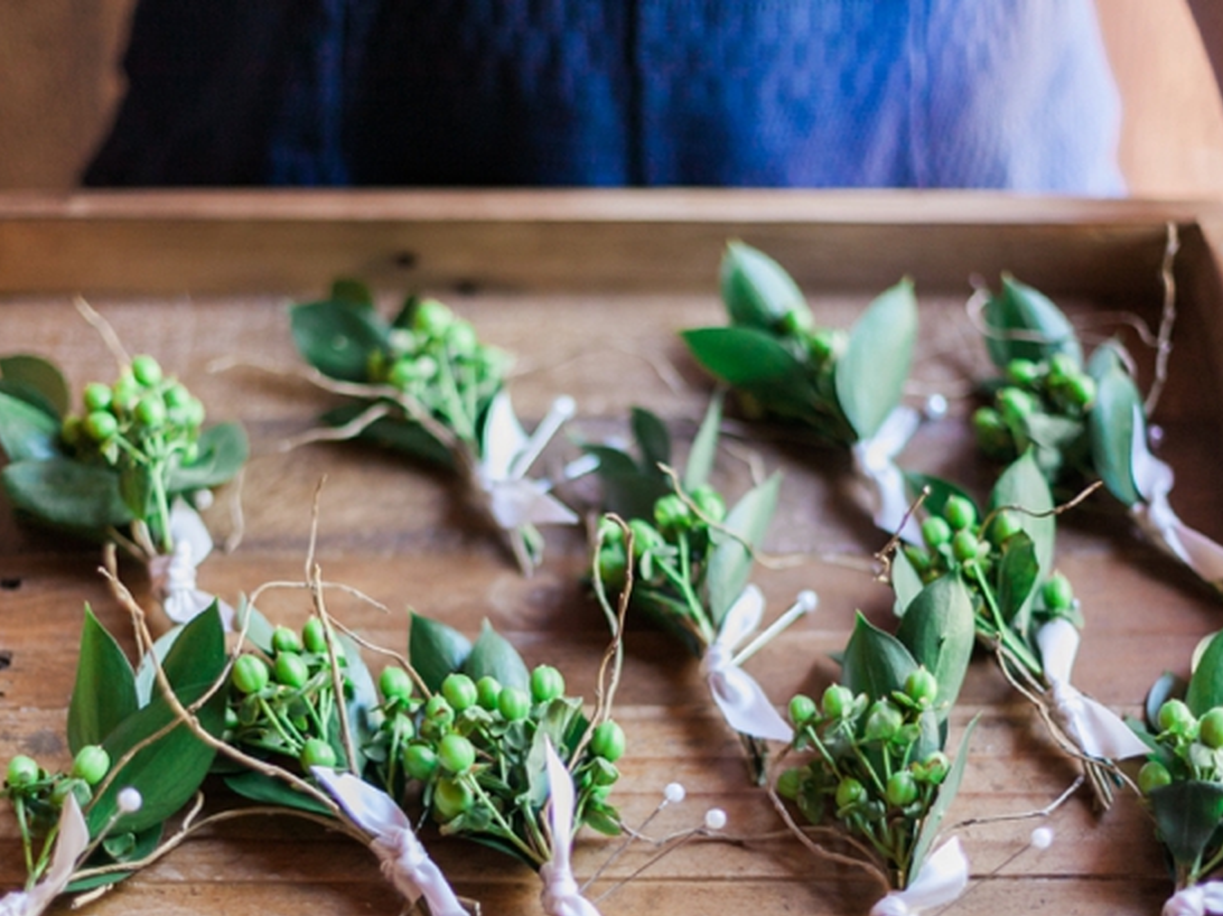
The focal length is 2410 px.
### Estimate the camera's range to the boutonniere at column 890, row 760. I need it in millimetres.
703 mm

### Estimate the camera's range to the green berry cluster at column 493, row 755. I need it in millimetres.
706 mm

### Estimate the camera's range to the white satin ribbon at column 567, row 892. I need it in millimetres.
676 mm

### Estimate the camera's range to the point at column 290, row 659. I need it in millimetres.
718 mm

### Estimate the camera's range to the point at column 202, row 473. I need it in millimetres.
805 mm

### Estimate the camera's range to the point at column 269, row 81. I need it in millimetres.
924 mm

